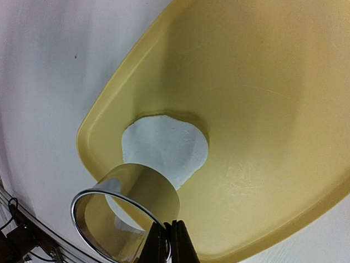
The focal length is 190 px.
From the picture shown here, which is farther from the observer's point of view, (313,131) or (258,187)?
(258,187)

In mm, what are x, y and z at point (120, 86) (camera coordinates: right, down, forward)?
(-51, -42, 171)

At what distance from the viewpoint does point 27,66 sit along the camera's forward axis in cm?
21.7

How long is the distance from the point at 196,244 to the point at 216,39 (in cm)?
20.6

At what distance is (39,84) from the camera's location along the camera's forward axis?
0.214 meters

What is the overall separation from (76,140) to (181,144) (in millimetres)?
119

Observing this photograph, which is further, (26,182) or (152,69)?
(26,182)

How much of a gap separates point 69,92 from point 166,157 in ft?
0.447

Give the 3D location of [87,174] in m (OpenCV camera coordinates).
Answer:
(-0.108, 0.053, 0.216)

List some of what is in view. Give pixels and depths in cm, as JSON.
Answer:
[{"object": "flattened dough", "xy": [165, 144], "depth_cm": 16.6}]

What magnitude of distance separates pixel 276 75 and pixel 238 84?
0.032 meters

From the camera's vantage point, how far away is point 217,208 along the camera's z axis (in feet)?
0.556

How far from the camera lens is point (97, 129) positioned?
19.2cm

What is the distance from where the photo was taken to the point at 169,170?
171 millimetres

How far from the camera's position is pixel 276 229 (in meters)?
0.155

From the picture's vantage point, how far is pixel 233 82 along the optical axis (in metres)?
0.141

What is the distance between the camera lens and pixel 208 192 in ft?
0.553

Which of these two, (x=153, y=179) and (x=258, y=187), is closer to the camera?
(x=153, y=179)
